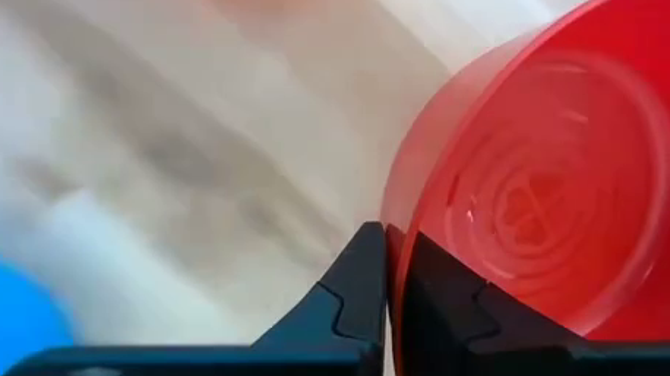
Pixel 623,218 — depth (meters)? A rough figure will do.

0.14 m or so.

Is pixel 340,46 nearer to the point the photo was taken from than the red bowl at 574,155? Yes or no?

No

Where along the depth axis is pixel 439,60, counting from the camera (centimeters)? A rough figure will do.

Pixel 439,60 sits about 18 cm away.

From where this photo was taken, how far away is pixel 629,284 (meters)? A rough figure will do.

That's 0.14 m.

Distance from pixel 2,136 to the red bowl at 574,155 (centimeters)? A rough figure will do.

Looks like 20 cm.

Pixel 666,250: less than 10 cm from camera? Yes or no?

No

